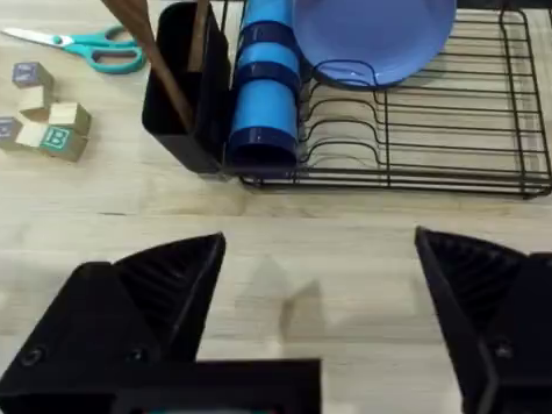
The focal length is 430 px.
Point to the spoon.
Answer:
[152, 50]

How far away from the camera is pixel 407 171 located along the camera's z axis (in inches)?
18.87

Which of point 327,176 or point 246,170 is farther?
point 327,176

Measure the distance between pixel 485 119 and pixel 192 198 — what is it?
37.9 cm

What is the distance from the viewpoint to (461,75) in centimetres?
54.4

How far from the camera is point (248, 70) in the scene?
0.462 m

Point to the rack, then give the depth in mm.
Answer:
(449, 127), 520 mm

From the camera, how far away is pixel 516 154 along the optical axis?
1.645ft

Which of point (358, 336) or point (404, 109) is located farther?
point (404, 109)

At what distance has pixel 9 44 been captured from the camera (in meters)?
0.605

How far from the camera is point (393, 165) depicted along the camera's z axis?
20.08 inches

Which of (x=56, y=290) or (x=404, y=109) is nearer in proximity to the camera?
(x=56, y=290)

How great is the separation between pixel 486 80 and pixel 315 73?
0.227 meters

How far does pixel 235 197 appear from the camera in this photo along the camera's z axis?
1.672 ft

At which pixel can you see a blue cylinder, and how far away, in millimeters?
(264, 85), 454 millimeters

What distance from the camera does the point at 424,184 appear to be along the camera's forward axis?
0.497 metres

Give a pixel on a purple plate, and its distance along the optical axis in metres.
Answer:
(373, 34), 0.483 metres

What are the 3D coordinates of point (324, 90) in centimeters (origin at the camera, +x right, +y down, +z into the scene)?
(6.4, -15.3, 55.0)

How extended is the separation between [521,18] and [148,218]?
0.569 metres

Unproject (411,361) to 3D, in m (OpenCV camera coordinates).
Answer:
(0.142, 0.161, 0.436)

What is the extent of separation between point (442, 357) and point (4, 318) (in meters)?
0.469
